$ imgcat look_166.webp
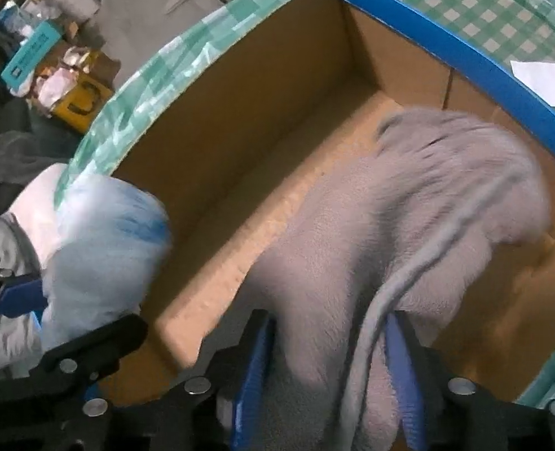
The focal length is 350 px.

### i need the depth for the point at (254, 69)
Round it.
The camera sees the point at (254, 69) at a depth of 21 cm.

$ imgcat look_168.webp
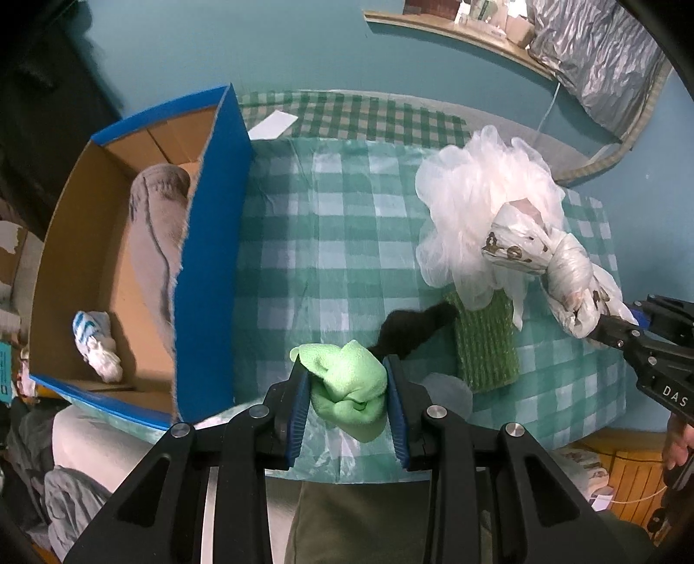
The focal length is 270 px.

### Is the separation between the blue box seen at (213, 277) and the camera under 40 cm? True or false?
true

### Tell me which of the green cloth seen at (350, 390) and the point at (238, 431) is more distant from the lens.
Comparing the point at (238, 431) and the green cloth seen at (350, 390), the more distant object is the green cloth seen at (350, 390).

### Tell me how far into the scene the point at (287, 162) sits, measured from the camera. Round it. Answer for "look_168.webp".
The range from the camera to the point at (287, 162) is 29 cm.

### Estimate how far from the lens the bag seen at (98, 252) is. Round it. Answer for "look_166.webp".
From the lens, the bag seen at (98, 252) is about 12 cm away.

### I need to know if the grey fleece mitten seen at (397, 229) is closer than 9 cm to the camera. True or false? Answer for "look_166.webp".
false

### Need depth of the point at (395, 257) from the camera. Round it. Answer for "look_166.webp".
The range from the camera to the point at (395, 257) is 12 cm.

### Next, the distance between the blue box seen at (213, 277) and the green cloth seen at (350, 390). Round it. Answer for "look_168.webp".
As the crow flies, the blue box seen at (213, 277) to the green cloth seen at (350, 390) is 15 cm.

